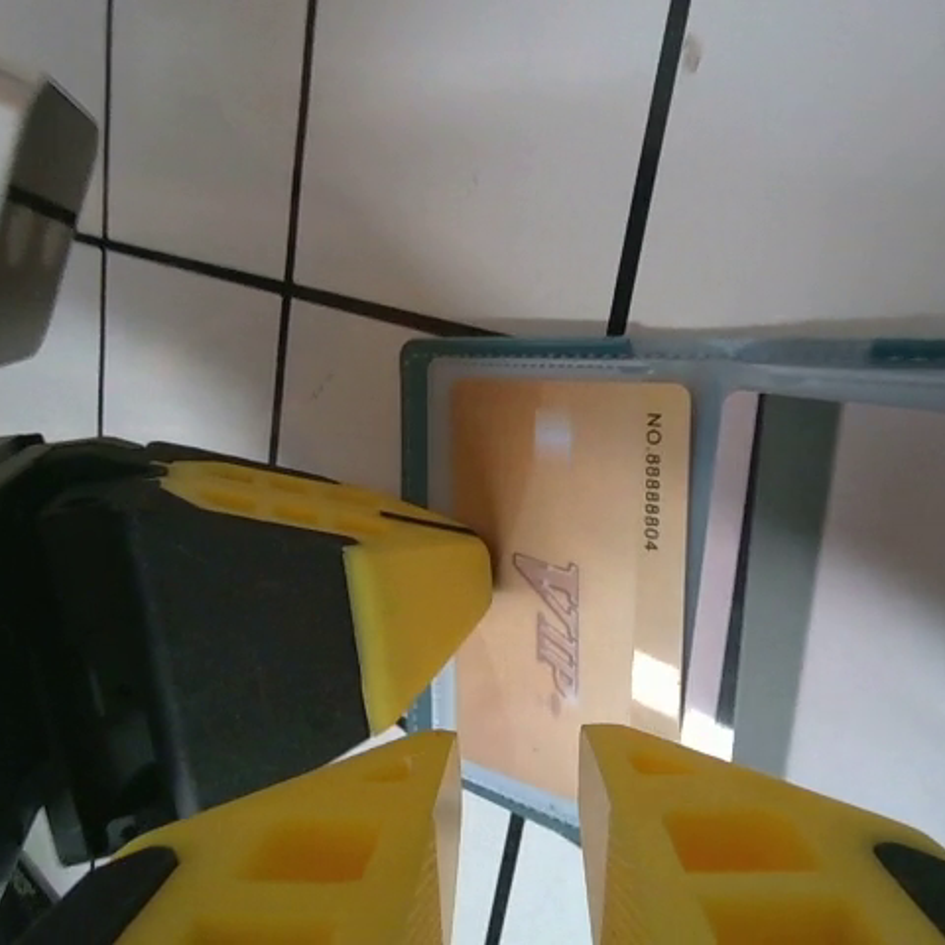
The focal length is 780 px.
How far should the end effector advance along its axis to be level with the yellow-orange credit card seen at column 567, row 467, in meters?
The forward distance from the fingertips along the tool axis to the yellow-orange credit card seen at column 567, row 467 is 0.074 m.

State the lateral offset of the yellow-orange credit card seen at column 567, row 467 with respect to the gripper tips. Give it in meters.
Laterally, the yellow-orange credit card seen at column 567, row 467 lies away from the gripper tips by 0.011 m to the right.

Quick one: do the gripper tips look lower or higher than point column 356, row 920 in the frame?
In the frame, the gripper tips appear higher than point column 356, row 920.

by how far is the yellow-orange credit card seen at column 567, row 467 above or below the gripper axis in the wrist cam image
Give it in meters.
Looking through the wrist camera, the vertical separation between the gripper's forward line and the yellow-orange credit card seen at column 567, row 467 is 0.005 m up.

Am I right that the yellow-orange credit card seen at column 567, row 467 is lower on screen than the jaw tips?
No.

